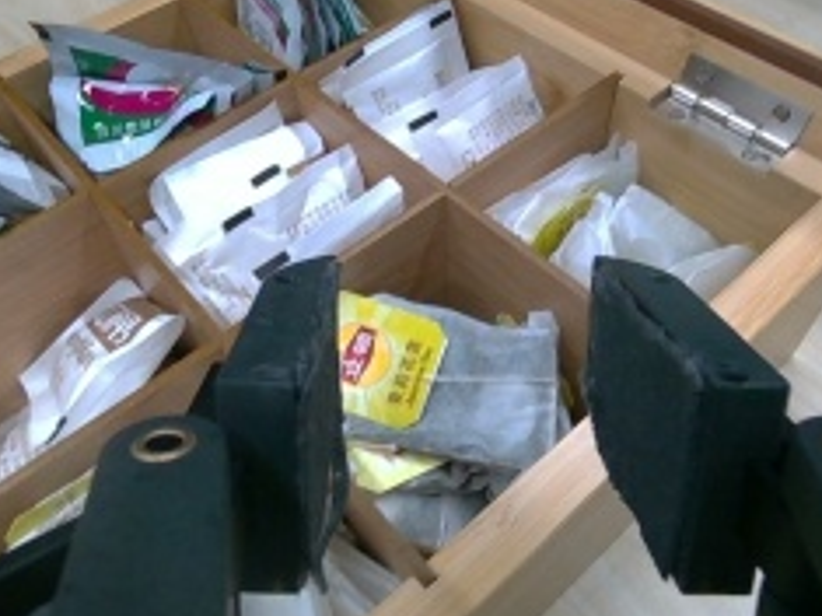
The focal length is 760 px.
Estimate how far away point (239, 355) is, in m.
0.075
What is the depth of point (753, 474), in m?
0.071
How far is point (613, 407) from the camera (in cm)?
9.0
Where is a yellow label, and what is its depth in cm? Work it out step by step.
Position in the image: (390, 341)
Edge pixels: (362, 413), (396, 310)
Span in pixels = √((396 − 362)² + (413 − 310)²) = 108 px
Physical span ≈ 2.6 cm
Distance from the camera = focal length × physical span / span in pixels = 760 × 2.6 / 108 = 18.3 cm
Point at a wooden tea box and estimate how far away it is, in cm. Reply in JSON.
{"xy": [788, 134], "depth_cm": 20.5}
